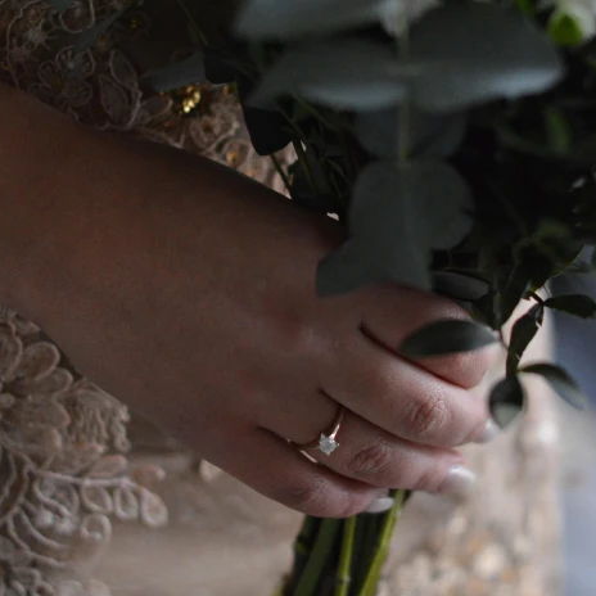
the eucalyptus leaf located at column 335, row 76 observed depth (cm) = 47.9
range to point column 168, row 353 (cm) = 68.1
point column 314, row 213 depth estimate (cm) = 68.3
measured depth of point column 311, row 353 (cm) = 66.7
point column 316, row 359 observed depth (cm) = 66.8
